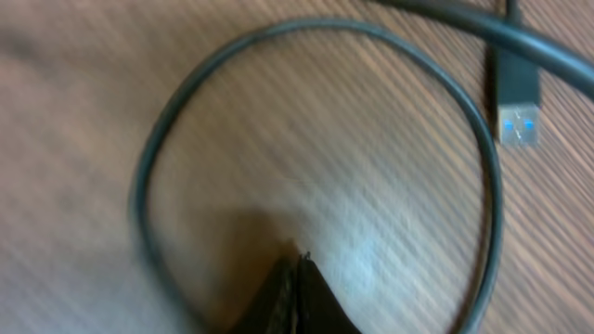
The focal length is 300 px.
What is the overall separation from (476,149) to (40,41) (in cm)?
15.7

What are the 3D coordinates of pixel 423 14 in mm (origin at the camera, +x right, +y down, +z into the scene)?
(47, -58, 113)

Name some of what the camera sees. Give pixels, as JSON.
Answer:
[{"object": "looped cable", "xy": [496, 188]}]

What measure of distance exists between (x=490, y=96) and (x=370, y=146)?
54 mm

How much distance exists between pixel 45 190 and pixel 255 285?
7.3cm

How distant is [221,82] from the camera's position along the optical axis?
0.104 metres

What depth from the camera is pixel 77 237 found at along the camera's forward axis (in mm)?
95

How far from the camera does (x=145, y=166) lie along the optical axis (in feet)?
0.323

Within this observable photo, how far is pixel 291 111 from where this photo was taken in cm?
10.7

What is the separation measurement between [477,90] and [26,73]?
0.158 metres

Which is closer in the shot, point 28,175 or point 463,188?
point 28,175

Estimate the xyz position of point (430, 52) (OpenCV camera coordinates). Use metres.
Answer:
(0.051, -0.044, 0.115)

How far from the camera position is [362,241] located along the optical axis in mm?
108

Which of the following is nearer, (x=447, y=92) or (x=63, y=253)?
(x=63, y=253)

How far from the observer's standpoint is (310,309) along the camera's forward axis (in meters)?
0.063

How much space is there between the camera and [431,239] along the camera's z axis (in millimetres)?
112

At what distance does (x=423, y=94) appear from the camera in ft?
0.375
